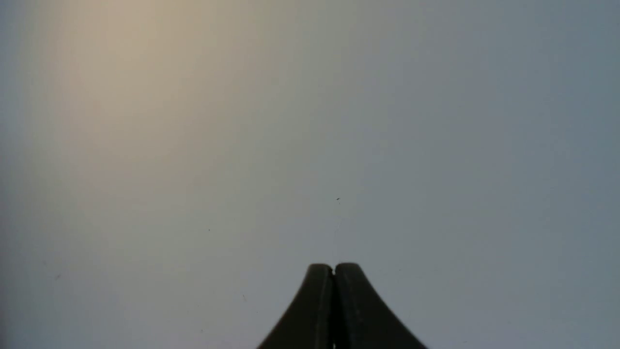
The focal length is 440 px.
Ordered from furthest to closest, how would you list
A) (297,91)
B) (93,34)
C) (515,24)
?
1. (93,34)
2. (297,91)
3. (515,24)

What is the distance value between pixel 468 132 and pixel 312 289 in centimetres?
36.2

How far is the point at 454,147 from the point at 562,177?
0.321 ft

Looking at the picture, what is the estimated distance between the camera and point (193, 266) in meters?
0.543

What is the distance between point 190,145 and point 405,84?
0.261 m

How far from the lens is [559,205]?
402 millimetres

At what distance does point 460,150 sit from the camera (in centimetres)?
42.6

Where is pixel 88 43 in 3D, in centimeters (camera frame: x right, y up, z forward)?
(-30.0, 18.0, 57.3)

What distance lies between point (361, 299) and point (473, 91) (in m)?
0.373

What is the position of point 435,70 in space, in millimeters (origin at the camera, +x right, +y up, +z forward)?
(113, 110, 431)

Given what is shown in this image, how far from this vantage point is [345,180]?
464 millimetres

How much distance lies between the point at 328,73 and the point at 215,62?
139mm

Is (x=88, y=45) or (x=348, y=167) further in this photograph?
(x=88, y=45)

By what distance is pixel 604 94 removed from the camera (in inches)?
15.27

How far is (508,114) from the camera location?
412mm

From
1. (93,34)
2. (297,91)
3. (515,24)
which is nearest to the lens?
(515,24)

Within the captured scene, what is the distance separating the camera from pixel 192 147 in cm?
52.6

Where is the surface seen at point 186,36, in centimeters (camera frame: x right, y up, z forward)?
(-15.7, 17.3, 52.1)

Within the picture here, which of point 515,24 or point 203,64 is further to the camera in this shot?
point 203,64

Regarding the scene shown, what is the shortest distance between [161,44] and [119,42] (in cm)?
6.6

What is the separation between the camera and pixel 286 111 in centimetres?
48.2

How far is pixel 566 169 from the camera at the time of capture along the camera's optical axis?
1.311ft
